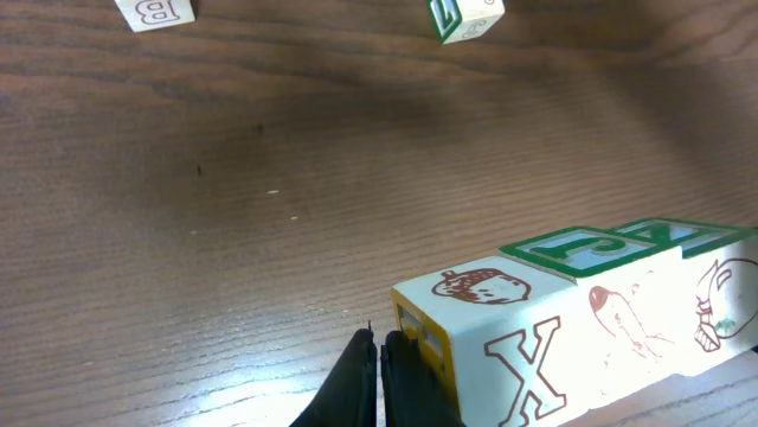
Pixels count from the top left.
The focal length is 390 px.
If the gripper were to line up with the whitish block at (464,18), would it shift left or right?
A) left
B) right
B
Quick check: fingertips to the whitish block at (464,18), along the approach axis, how far?
A) 534 mm
B) 172 mm
C) 303 mm
D) 97 mm
B
From the camera's perspective on the wrist, up or down to point at the whitish block at (464,18)?
A) down
B) up
B
